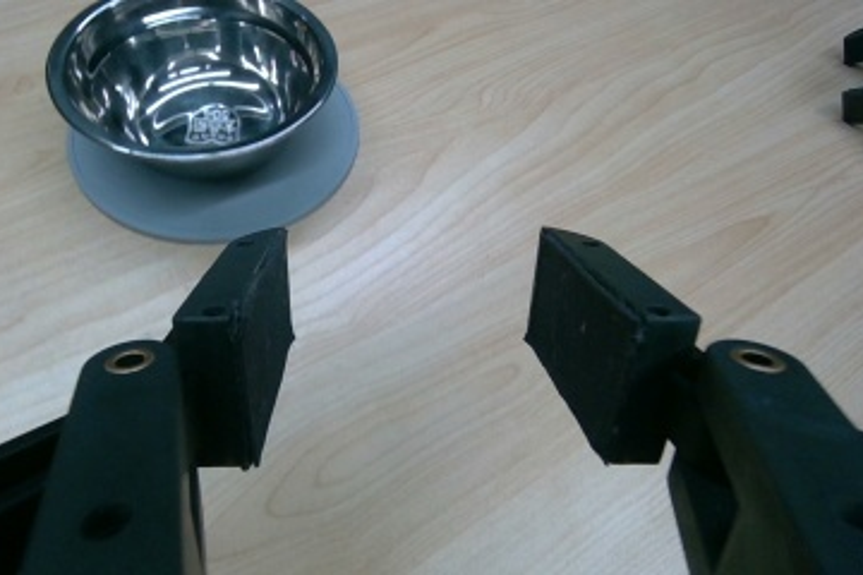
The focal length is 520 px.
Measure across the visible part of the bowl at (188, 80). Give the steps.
Physical size ≈ 12.6 cm
Opposite edges: (49, 88), (332, 88)
Apparent size = 332 - 49 = 283 px
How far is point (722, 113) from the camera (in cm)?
34.9
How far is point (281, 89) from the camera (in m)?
0.294
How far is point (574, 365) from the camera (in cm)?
9.7
